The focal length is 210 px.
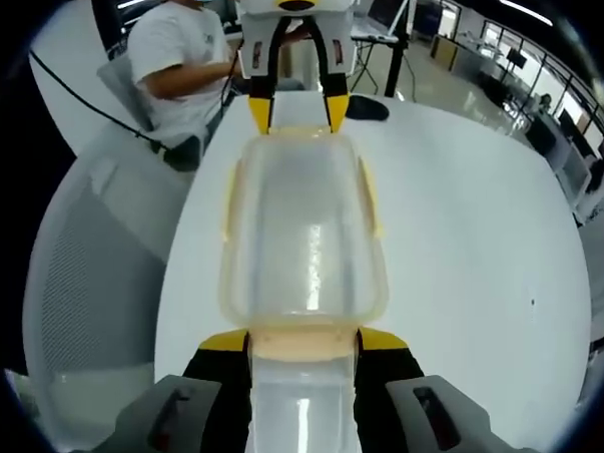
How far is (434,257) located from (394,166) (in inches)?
6.14

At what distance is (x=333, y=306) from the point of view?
0.592ft

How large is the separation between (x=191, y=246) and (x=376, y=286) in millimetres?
229

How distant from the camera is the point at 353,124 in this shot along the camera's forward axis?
36.3 centimetres

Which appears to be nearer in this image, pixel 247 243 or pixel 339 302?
pixel 339 302

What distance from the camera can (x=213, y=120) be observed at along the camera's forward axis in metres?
0.56

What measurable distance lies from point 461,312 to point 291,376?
22.1cm

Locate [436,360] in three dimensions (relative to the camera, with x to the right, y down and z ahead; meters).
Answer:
(0.158, 0.157, 0.176)

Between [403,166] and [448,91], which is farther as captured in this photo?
[448,91]

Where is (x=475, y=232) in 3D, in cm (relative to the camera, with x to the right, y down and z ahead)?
(27.2, 0.7, 25.2)

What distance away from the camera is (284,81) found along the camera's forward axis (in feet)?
2.69

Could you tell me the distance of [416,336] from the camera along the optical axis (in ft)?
0.64

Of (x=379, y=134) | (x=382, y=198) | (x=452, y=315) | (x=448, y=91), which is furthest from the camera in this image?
(x=448, y=91)

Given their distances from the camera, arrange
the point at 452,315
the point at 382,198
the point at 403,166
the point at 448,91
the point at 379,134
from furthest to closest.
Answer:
the point at 448,91 → the point at 379,134 → the point at 403,166 → the point at 382,198 → the point at 452,315

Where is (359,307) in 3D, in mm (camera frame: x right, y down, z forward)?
(54, 76, 184)

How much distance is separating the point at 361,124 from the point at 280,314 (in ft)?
1.17

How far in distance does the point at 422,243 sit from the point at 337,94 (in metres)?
0.21

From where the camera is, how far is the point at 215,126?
56.3cm

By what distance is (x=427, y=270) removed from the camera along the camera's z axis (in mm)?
230

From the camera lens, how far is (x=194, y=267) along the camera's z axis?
240mm

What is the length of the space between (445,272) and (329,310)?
0.559ft

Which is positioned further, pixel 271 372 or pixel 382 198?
pixel 382 198

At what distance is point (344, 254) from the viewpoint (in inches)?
8.00
